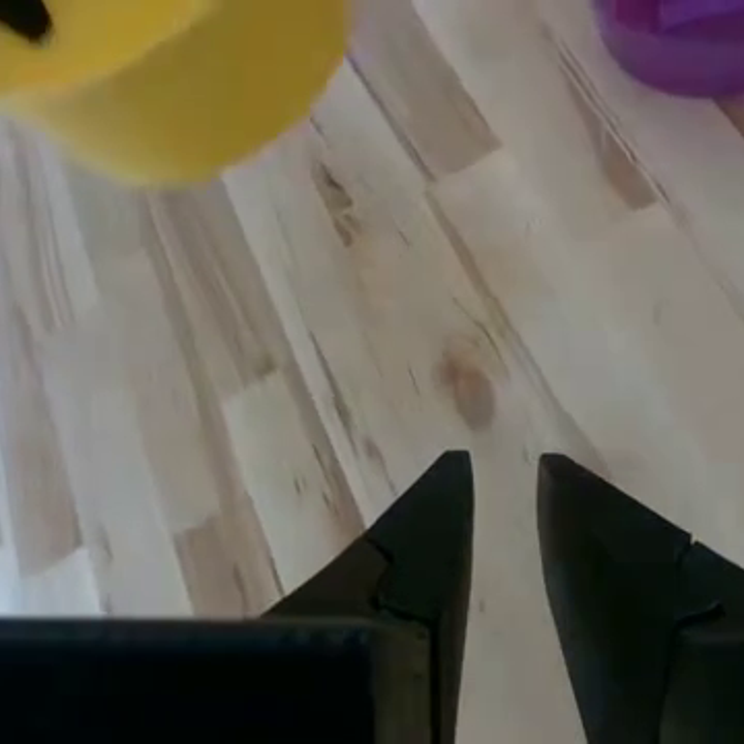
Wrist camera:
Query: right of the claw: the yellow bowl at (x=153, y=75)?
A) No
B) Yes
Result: A)
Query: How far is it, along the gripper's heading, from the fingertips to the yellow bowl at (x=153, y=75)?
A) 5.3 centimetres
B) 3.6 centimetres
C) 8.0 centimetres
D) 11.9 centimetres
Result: C)
